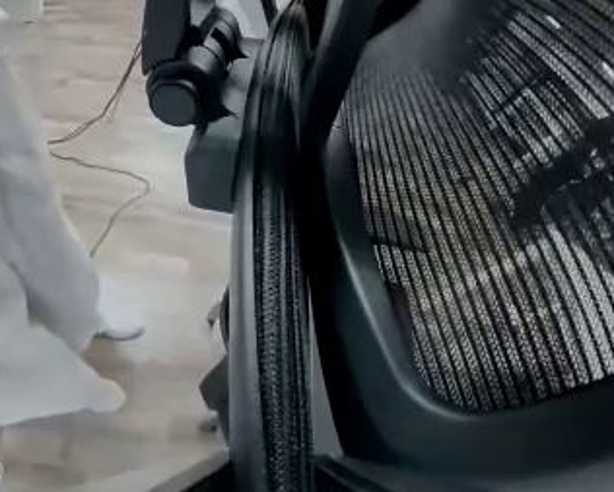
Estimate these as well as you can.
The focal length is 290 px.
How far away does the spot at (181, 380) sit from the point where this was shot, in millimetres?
871 millimetres.

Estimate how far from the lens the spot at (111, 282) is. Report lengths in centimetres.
93.0 centimetres.

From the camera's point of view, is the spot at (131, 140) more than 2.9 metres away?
No.

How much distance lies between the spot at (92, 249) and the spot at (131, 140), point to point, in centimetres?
60.2 centimetres.

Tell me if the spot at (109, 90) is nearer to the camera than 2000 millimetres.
Yes.

